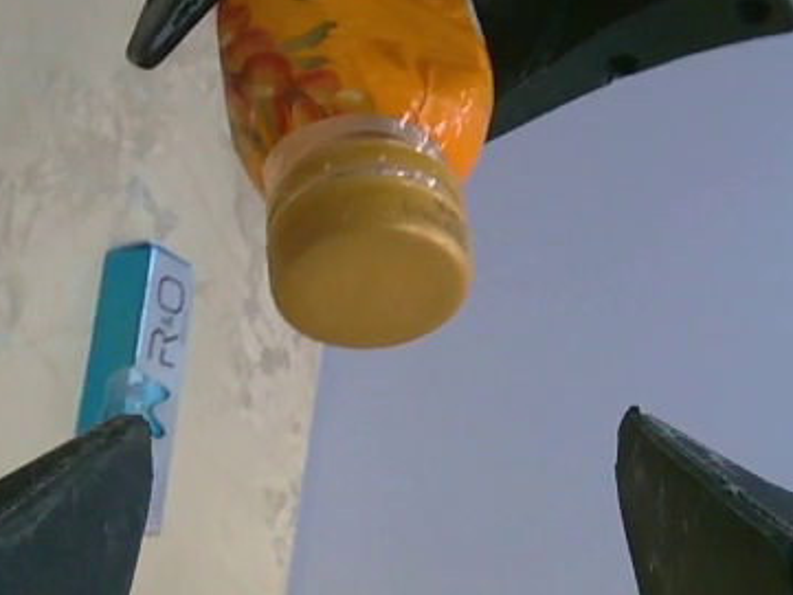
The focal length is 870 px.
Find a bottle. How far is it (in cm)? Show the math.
Location: (354, 58)
Opposite edges: (232, 135), (490, 71)
Apparent size = sqrt((490 - 232)^2 + (135 - 71)^2) = 266 px
Physical size: about 5.7 cm
Distance from the camera = focal length * physical size / apparent size = 870 * 5.7 / 266 = 18.6 cm
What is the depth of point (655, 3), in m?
0.189
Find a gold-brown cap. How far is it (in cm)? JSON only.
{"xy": [367, 218], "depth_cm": 15.5}
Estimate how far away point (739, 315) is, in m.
0.709
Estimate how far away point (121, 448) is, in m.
0.134
